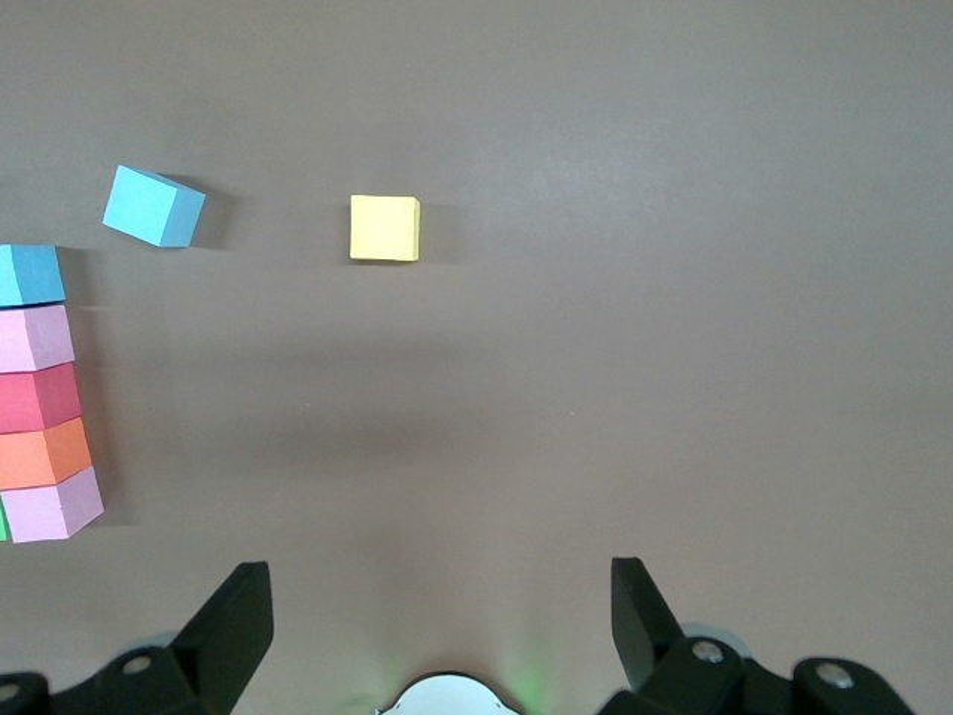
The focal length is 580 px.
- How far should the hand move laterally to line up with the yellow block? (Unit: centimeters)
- left: 7.7 cm
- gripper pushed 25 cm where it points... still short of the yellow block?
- yes
